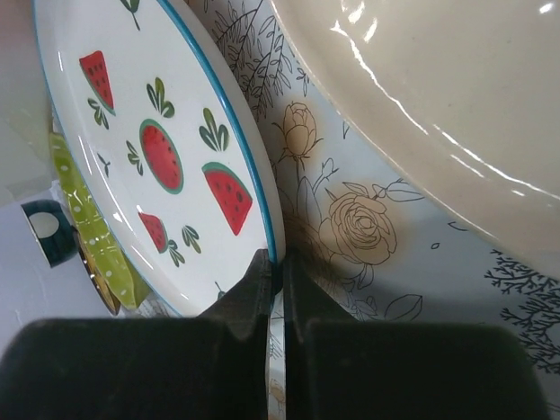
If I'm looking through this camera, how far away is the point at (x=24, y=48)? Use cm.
25.0
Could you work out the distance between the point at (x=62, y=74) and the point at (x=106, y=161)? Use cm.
6.3
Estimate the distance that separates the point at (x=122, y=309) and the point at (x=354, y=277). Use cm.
50.3
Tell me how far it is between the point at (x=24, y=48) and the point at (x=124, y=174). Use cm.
11.4
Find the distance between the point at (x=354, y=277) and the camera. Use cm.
12.9
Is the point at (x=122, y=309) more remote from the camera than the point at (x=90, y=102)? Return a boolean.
true
